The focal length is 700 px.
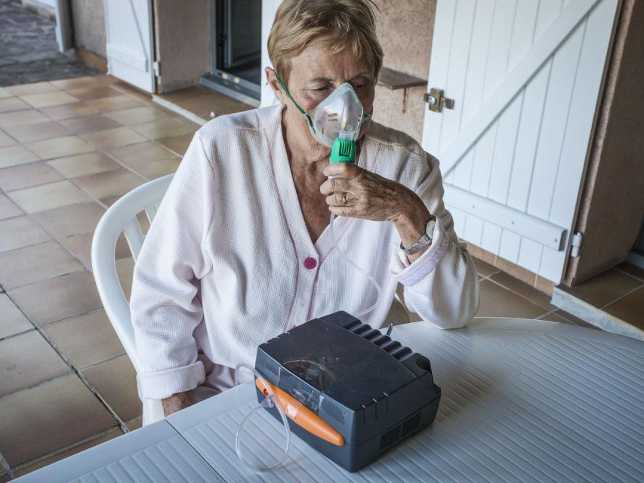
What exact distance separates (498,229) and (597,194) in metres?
0.45

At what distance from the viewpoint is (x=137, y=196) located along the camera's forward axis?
163 cm

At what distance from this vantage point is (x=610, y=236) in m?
2.93

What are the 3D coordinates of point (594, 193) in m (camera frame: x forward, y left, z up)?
(2.70, -1.06, 0.19)

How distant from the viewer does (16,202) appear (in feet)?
11.8

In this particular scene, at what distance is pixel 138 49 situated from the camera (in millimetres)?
5217

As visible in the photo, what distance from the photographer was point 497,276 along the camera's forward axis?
3124 mm

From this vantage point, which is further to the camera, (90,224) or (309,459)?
(90,224)

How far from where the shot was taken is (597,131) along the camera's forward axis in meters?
2.60

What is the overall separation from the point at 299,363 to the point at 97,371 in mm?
1619

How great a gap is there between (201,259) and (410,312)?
1.04 meters

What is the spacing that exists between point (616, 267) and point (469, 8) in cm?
130

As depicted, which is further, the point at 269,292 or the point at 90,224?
the point at 90,224

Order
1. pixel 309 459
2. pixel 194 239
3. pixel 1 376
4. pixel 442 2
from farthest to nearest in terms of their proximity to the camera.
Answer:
pixel 442 2 > pixel 1 376 > pixel 194 239 > pixel 309 459

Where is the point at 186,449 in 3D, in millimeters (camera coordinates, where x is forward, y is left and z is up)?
(984, 191, -294)

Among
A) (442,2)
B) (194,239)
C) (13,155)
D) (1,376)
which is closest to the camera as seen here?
(194,239)

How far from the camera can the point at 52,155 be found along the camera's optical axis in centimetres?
421

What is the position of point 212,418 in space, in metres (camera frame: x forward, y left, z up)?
(1.05, 0.16, -0.27)

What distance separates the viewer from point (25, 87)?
539cm

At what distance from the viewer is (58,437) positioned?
2.12m

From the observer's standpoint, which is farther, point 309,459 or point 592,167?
point 592,167

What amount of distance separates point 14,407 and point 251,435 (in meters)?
1.53

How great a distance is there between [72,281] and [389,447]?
229 centimetres
